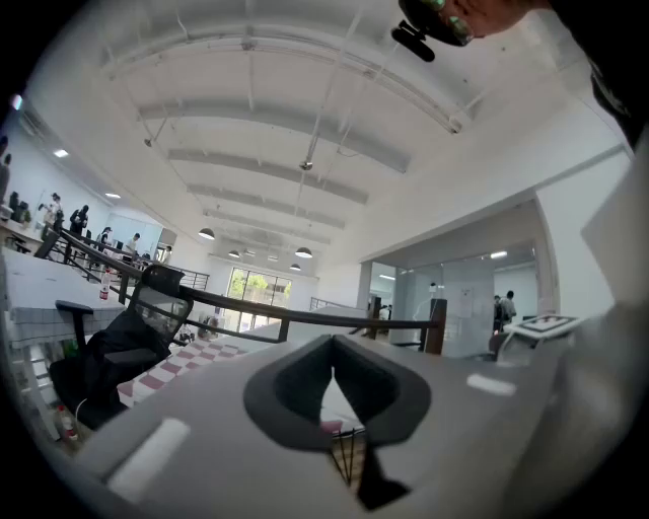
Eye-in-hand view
[request] Point <307, 202> is how far from the camera? Reply in plain English.
[reply] It's roughly 4.14 metres from the lens.
[request] Point <318, 168> is how far from the camera? Reply in plain English.
[reply] It's roughly 3.03 metres from the lens.
[request] Point <305, 192> is how far from the camera? Reply in plain English.
[reply] It's roughly 3.72 metres from the lens.
[request] Point <312, 265> is how far from the camera? Reply in plain English.
[reply] It's roughly 6.25 metres from the lens.
[request] Point <304, 122> is how far from the camera? Reply in plain English.
[reply] It's roughly 1.91 metres from the lens.
[request] Point <241, 282> is how far from the camera? Reply in plain English.
[reply] It's roughly 5.53 metres from the lens.
